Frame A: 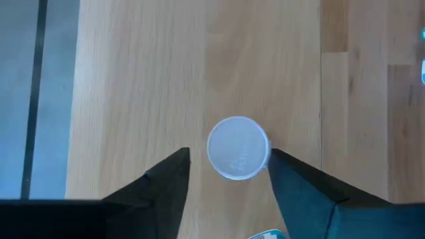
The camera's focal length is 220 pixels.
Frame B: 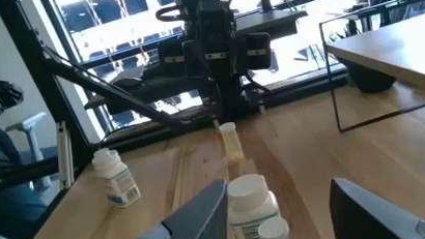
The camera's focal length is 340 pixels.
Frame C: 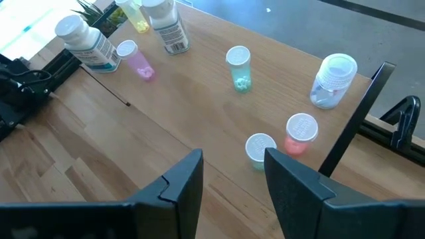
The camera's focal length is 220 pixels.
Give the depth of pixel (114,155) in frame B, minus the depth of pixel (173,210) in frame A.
45.9 cm
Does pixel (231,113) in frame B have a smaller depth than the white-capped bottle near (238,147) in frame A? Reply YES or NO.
NO
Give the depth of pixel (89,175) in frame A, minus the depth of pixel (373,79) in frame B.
-45.5 cm
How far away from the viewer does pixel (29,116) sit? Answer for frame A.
around 133.5 cm
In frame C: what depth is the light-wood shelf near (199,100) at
around 29.4 cm
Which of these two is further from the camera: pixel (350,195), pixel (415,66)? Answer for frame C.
pixel (415,66)
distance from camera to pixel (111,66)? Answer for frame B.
around 350.0 cm
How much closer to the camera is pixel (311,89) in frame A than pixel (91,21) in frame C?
36.6 cm
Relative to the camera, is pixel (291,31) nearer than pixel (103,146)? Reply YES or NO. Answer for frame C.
NO
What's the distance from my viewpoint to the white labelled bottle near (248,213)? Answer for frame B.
around 30.6 cm
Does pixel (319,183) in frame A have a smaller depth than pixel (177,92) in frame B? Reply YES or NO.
YES
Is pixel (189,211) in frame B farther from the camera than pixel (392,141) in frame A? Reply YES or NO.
NO
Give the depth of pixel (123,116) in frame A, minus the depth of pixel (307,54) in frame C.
-11.8 cm
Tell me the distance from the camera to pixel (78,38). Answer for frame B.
around 342.0 cm
